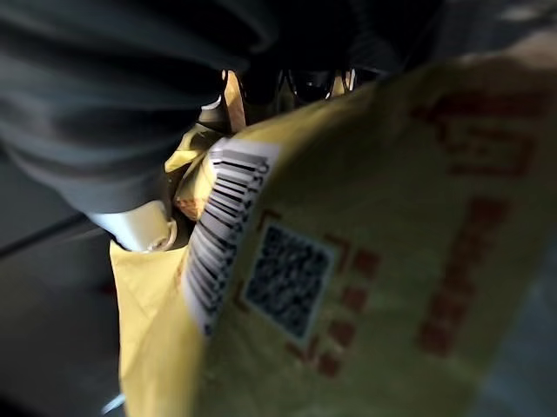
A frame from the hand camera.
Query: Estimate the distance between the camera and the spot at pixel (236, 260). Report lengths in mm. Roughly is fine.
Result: 67 mm from the camera.
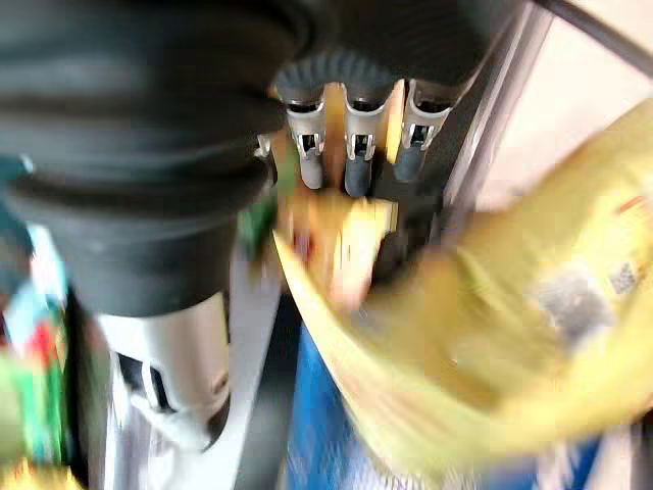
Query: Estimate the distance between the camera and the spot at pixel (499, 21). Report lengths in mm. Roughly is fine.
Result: 77 mm from the camera.
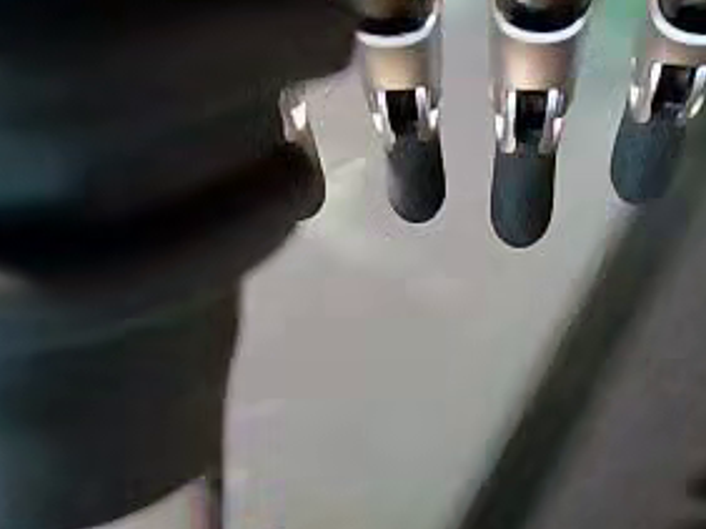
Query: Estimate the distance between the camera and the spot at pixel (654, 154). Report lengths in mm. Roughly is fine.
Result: 167 mm from the camera.
